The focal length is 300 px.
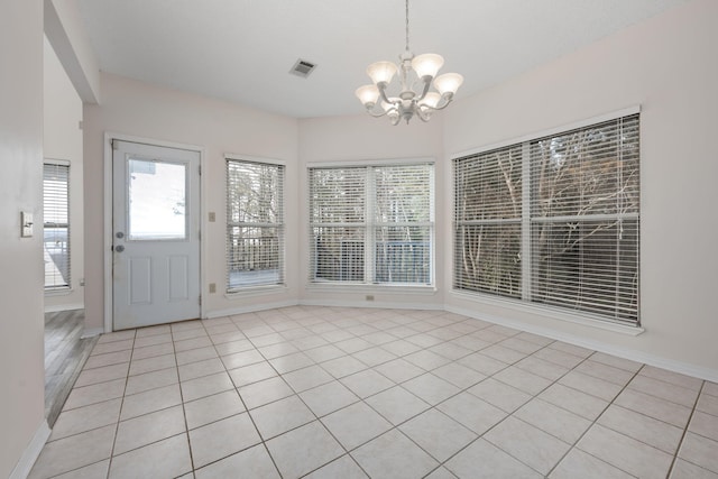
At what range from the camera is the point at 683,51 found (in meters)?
2.33

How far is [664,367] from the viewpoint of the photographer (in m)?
2.43

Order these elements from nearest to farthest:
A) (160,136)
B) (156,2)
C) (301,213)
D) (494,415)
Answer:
(494,415)
(156,2)
(160,136)
(301,213)

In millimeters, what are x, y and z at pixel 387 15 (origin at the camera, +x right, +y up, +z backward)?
(226, 1773, -2406)

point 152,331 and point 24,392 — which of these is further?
point 152,331

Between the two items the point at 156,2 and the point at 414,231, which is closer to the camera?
the point at 156,2

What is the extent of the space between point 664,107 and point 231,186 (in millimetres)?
4462

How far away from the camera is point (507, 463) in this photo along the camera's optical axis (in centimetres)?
145

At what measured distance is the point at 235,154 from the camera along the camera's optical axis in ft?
13.2

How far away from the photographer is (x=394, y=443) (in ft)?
5.20

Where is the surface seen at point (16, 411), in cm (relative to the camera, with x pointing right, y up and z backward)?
(-149, -75, -132)

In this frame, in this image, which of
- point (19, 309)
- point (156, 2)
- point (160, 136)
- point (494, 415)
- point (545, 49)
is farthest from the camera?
point (160, 136)

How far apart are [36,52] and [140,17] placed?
1.20 metres

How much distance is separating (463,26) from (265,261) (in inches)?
140

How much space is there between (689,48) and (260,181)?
14.5ft

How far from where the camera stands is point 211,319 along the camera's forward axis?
151 inches

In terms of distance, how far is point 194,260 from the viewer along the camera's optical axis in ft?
12.4

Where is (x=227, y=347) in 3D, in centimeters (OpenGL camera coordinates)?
(-126, -103, -291)

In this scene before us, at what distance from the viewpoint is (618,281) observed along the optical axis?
8.86 ft

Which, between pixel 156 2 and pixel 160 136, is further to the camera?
pixel 160 136

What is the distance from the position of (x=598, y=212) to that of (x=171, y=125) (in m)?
4.64

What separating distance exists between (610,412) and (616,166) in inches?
80.1

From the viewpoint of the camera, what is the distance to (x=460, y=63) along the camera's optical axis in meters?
3.11
